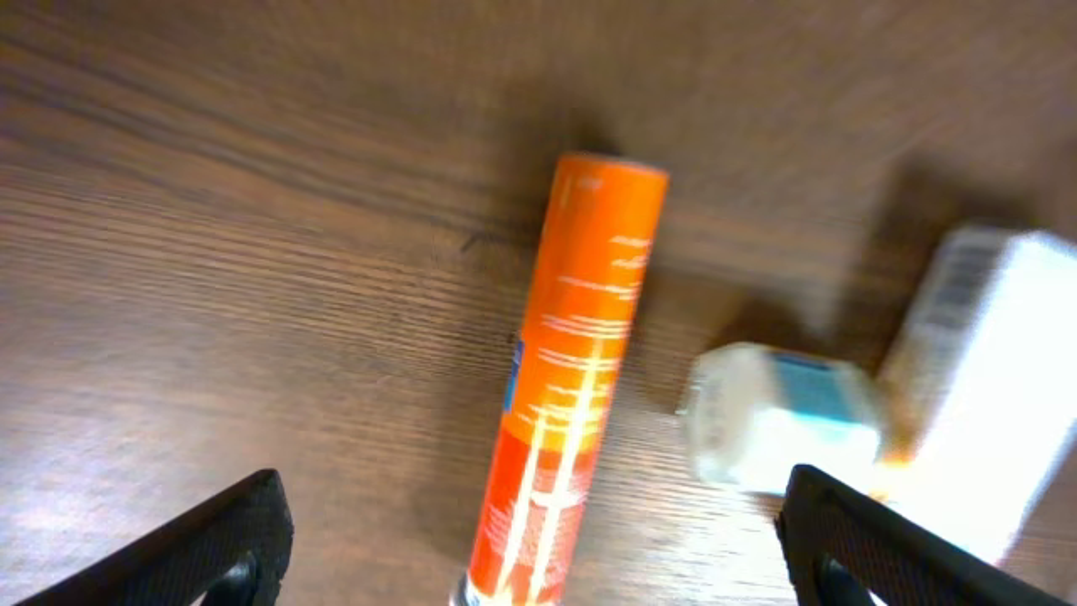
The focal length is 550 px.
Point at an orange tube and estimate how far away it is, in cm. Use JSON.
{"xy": [608, 192], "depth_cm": 13.4}
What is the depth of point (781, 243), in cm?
17.5
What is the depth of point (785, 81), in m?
0.16
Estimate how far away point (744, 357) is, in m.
0.15
